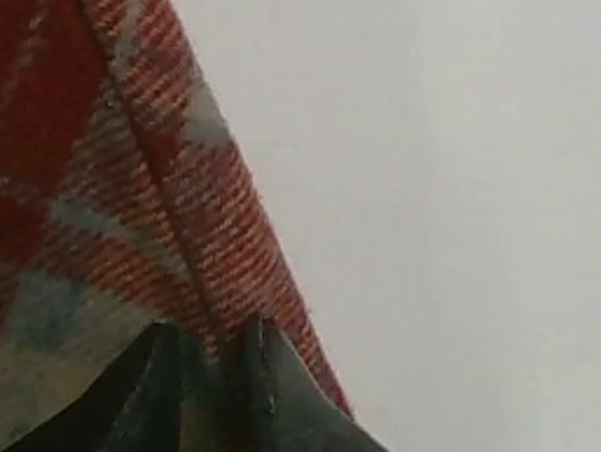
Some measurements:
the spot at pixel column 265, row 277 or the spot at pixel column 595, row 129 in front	spot at pixel column 265, row 277
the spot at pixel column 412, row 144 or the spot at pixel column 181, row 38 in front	spot at pixel column 181, row 38
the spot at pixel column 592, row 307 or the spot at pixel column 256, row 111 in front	spot at pixel column 256, row 111
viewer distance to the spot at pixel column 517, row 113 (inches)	7.1
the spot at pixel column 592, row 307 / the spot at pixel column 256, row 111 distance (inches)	3.3
